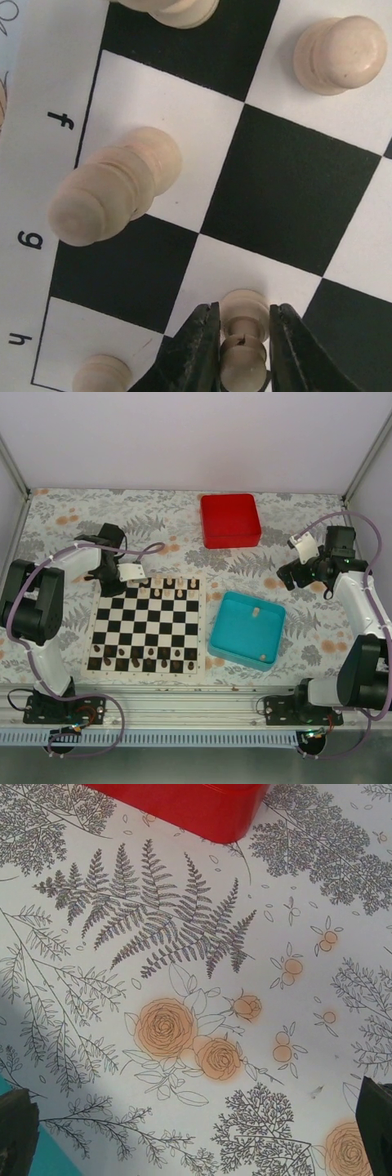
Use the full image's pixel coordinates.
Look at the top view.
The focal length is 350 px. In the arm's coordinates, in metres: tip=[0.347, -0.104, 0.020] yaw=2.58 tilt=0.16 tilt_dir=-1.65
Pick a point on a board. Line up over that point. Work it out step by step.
Board: pixel (282, 188)
Going straight down, the gripper lands at: (244, 323)
Gap right in the picture ≈ 0.010 m
Gap up in the picture ≈ 0.036 m
Picture right, in the arm's axes = (cos(yaw), sin(yaw)) = (cos(2.58), sin(2.58)) = (-0.846, 0.533)
Picture up, in the arm's axes = (-sin(yaw), cos(yaw)) = (-0.533, -0.846)
Move = gap right × picture right + gap up × picture up = 0.010 × (-0.846, 0.533) + 0.036 × (-0.533, -0.846) = (-0.028, -0.025) m
Goal = tip + move = (0.347, -0.104) + (-0.028, -0.025) = (0.319, -0.129) m
Distance to move = √((-0.028)² + (-0.025)²) = 0.038 m
Lined up already (within 0.02 m)? 0.038 ≥ 0.02, so no
